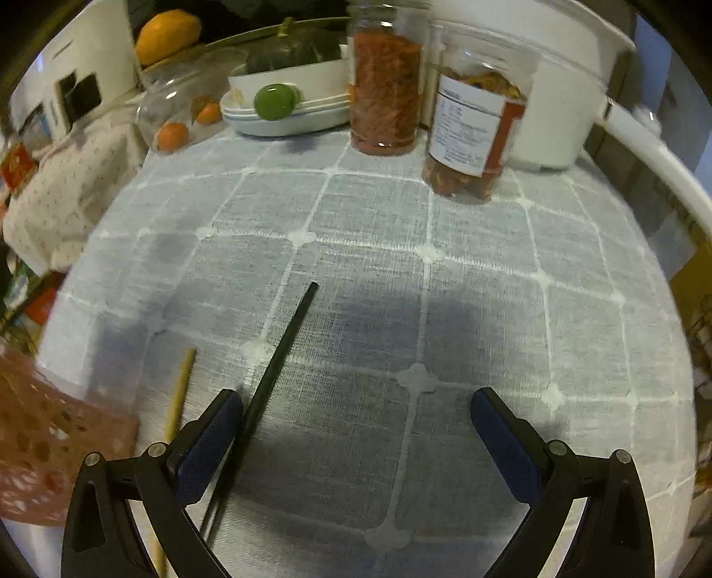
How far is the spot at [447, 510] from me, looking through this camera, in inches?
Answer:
3.4
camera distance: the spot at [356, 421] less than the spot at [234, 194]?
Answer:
yes
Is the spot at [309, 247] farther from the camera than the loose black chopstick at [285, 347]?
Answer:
yes
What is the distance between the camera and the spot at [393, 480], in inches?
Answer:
3.7
